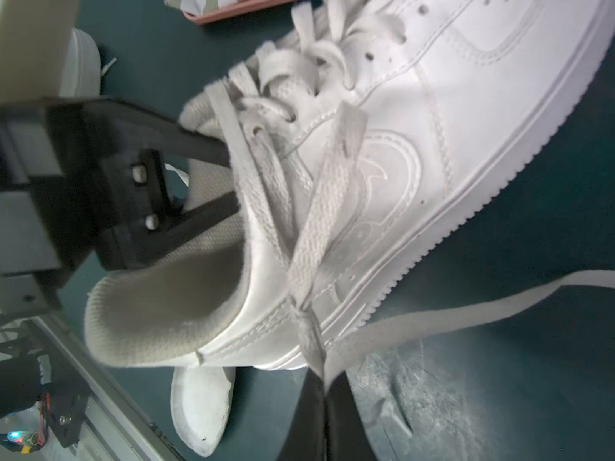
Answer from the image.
[INFO] viewer distance to the spot at pixel (579, 386): 12.8 cm
[INFO] the spot at pixel (80, 72) rearward offset from the spot at pixel (178, 389): 13.0 cm
[INFO] the spot at pixel (70, 420) distance to camera: 31.7 cm
[INFO] the spot at pixel (614, 196) distance to camera: 12.8 cm
[INFO] the spot at pixel (132, 404) distance from lens: 28.8 cm
[INFO] measured distance the spot at pixel (579, 386) to the spot at pixel (132, 404): 37.8 cm
